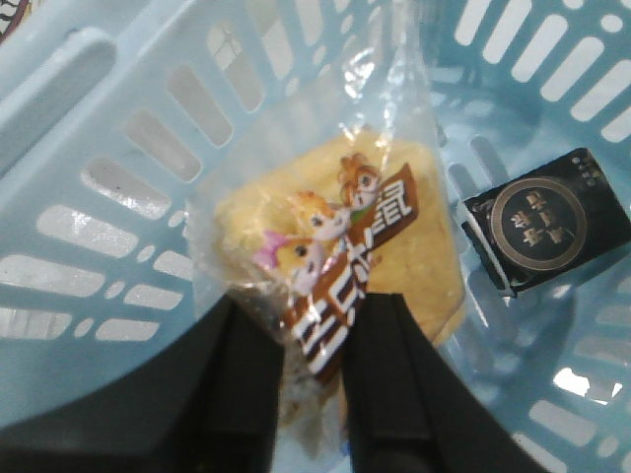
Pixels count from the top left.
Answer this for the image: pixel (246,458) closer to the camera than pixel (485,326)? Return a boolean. true
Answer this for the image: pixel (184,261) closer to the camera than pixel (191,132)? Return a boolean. false
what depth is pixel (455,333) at Approximately 267 millimeters.
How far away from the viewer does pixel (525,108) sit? It's 286 millimeters away.
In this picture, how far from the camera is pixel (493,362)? It's 260 millimeters away.
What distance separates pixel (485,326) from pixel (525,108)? My estimate is 129 millimeters.
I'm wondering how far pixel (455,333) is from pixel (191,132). They're about 179 millimeters apart.
